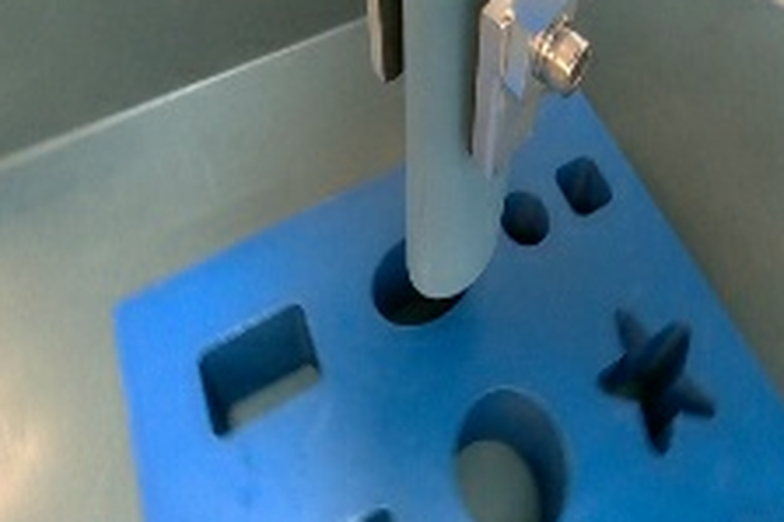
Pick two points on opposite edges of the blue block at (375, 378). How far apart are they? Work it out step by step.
Real size: about 25.0 cm
Edge pixels: (124, 378), (764, 378)
Size in the image = 764 - 124 = 640 px
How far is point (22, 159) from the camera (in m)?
0.306
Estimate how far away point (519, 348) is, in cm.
21.8
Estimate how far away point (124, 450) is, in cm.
24.1
